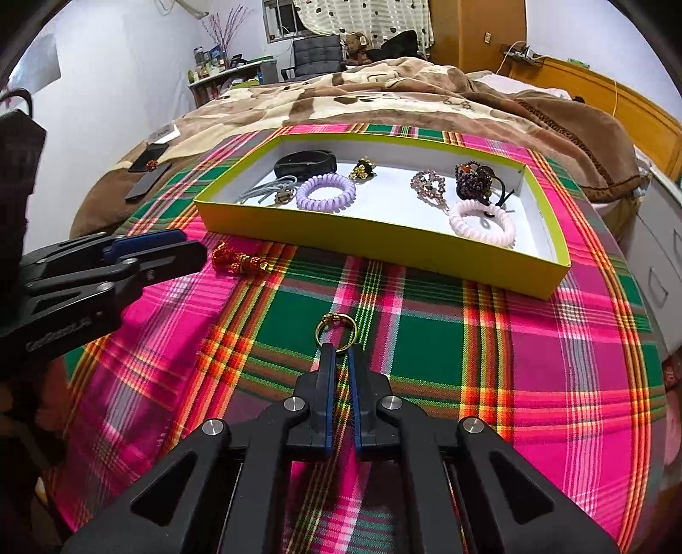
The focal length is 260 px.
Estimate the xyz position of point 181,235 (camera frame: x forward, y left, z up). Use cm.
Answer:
(15.4, 10.8, 3.4)

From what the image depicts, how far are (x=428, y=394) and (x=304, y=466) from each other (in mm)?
67

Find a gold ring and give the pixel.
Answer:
[336,333]

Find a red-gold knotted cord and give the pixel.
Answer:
(239,262)

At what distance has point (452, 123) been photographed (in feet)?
1.71

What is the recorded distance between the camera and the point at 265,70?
1.67 meters

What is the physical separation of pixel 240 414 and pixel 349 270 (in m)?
0.11

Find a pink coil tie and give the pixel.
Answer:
(482, 222)

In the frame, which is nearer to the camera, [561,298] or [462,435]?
[462,435]

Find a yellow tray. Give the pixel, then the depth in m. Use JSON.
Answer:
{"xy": [375, 237], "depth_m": 0.153}

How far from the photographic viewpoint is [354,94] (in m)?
0.75

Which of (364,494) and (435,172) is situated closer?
(364,494)

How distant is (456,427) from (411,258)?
11.0cm

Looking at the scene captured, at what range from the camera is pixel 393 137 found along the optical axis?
0.24m

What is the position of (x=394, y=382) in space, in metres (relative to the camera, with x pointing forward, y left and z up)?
(0.120, -0.027, -0.047)

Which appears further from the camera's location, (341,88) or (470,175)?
(341,88)

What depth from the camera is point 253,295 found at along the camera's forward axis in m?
0.16

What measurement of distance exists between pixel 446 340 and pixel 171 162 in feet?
2.48

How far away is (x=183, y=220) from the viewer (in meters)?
0.23

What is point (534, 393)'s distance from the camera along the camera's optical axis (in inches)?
4.03

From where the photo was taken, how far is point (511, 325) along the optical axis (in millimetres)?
130
